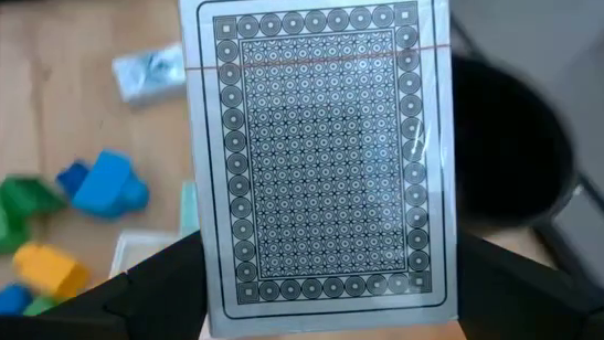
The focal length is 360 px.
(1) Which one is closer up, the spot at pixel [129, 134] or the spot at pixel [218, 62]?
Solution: The spot at pixel [218, 62]
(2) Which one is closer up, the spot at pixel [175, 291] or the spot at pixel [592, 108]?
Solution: The spot at pixel [175, 291]
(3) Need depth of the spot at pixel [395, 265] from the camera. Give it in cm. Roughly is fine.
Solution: Approx. 9 cm
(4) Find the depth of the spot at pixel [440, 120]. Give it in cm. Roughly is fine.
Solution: Approx. 9 cm
